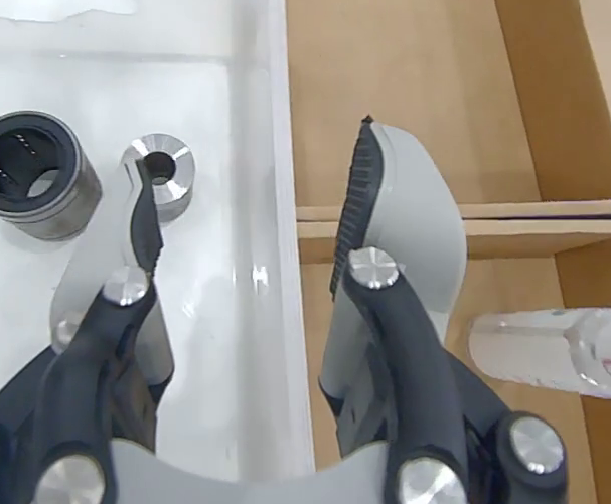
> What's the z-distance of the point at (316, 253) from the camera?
Approx. 270 millimetres
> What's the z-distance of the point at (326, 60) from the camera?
Approx. 324 millimetres
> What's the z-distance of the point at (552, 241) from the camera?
Approx. 292 millimetres
